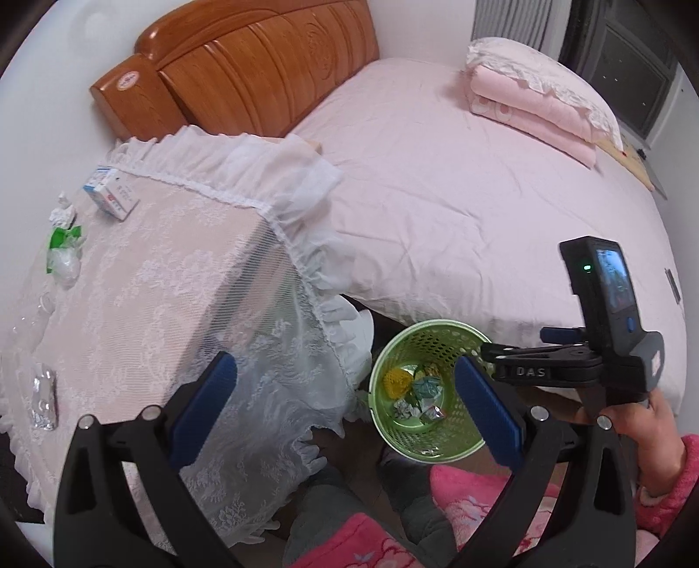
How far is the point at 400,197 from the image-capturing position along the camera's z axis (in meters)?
0.65

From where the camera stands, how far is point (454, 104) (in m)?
0.89

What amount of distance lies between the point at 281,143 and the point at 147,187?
0.723 feet

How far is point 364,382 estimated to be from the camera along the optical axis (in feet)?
2.14

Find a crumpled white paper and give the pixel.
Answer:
[61,214]

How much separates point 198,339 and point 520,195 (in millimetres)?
842

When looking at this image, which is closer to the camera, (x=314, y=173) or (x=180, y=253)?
(x=180, y=253)

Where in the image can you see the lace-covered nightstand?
[144,284]

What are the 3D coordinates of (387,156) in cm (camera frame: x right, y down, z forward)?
(12.8, -37.7, 72.1)

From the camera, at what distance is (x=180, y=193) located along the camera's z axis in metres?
0.27

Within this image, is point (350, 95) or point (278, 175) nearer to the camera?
point (278, 175)

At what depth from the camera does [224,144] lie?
29.0 cm

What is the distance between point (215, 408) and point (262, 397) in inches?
12.19

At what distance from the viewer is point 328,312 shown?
376 mm

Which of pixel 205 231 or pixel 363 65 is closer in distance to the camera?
pixel 205 231

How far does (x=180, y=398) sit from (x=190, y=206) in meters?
0.25

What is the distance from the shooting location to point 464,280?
21.20 inches

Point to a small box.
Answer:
[110, 195]

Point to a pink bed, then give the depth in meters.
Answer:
(459, 197), 0.645 meters

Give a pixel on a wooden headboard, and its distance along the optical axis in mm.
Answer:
[245, 66], 516 mm

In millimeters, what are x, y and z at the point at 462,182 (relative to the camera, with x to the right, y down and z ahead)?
(334, -289, 669)

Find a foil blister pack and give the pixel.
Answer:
(43, 396)

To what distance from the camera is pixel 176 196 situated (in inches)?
10.62
